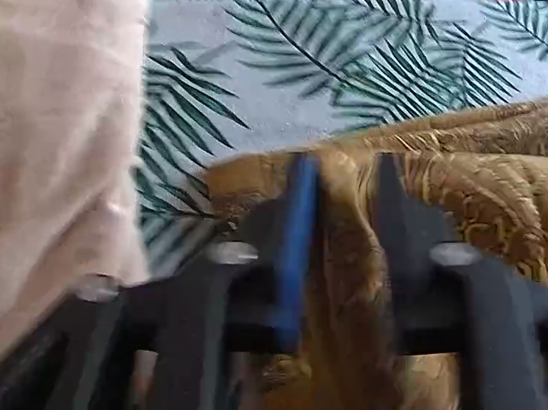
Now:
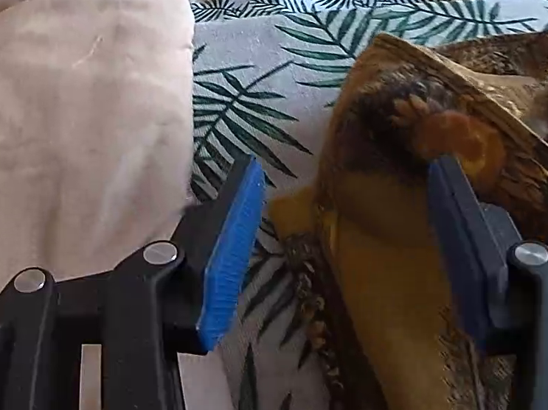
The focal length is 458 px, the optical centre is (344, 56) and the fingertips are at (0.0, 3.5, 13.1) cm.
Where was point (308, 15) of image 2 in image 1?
[255, 0]
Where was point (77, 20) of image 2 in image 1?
out of view
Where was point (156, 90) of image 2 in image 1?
[112, 60]
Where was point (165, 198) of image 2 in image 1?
[115, 157]
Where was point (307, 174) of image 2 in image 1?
[242, 146]
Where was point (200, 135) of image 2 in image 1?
[148, 103]
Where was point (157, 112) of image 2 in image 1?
[112, 79]
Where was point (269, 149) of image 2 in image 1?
[209, 121]
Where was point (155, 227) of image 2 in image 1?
[106, 184]
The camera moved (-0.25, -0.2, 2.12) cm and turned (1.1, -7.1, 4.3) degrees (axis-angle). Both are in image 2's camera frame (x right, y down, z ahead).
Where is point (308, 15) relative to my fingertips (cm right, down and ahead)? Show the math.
Match in image 1: (255, 0)
Lens distortion: small
Without the rotation = (255, 0) rotated by (-1.1, 7.1, -4.3) degrees = (309, 14)
Disparity in x = 309 - 308 = 1 px, too small to triangulate
Depth by eye ≈ 27.3 cm
Right of the camera = (x - centre x) * depth / focal length = (308 - 344) * 27.3 / 458 = -2.1 cm
Down from the camera = (y - centre y) * depth / focal length = (15 - 56) * 27.3 / 458 = -2.4 cm
Offset = (right, down, depth) - fingertips = (-2.1, -2.4, 27.3) - (0.0, 3.5, 13.1) = (-2.1, -5.9, 14.2) cm
Between the fingers? no
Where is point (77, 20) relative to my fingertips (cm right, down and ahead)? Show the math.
Match in image 1: out of view, so can't triangulate
Depth by eye ≈ 19.1 cm
Right of the camera ≈ -12.7 cm
Down from the camera ≈ -1.7 cm
Offset = (right, down, depth) - fingertips = (-12.7, -1.7, 19.1) - (0.0, 3.5, 13.1) = (-12.7, -5.2, 6.0) cm
Between the fingers? no
